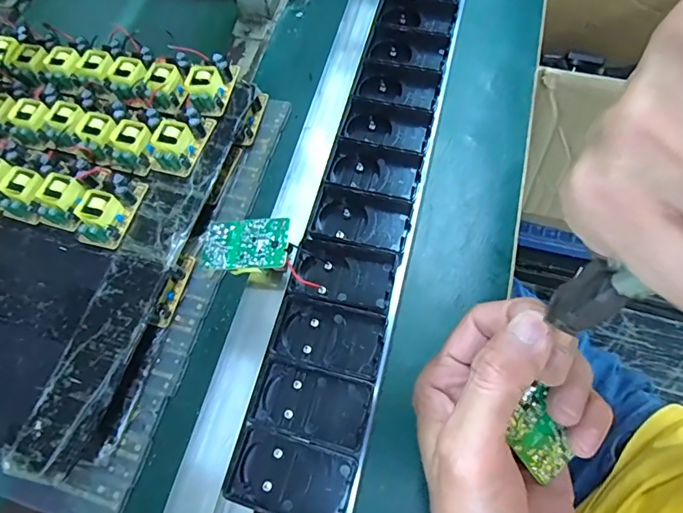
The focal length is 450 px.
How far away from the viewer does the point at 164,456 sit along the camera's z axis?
1.152ft

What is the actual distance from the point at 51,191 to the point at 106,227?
0.202 feet

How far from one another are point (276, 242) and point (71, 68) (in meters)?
0.308

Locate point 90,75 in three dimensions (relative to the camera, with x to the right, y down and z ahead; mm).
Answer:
(-239, -172, 428)

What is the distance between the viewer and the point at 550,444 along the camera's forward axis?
210mm

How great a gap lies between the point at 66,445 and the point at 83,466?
34 mm

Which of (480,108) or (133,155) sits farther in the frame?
(480,108)

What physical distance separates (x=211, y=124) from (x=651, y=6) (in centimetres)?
81.7

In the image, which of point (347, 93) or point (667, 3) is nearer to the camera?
point (347, 93)

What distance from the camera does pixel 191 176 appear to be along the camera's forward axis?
1.277 ft

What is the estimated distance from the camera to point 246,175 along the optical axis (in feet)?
1.400

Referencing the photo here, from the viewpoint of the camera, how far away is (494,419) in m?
0.169

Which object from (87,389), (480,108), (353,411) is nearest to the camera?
(353,411)

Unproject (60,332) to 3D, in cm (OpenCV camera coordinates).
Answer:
(-21.6, 5.9, 34.5)

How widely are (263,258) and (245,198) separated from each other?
132 mm

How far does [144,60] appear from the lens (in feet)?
1.403

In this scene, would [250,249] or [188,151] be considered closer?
[250,249]

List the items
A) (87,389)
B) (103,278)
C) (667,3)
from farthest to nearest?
1. (667,3)
2. (103,278)
3. (87,389)

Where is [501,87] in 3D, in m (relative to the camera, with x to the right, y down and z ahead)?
(0.165, -0.174, 0.462)

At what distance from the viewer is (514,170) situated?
1.403ft

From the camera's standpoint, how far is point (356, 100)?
370 millimetres

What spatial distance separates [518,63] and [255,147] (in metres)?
0.294

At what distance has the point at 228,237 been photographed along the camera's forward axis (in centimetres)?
31.6
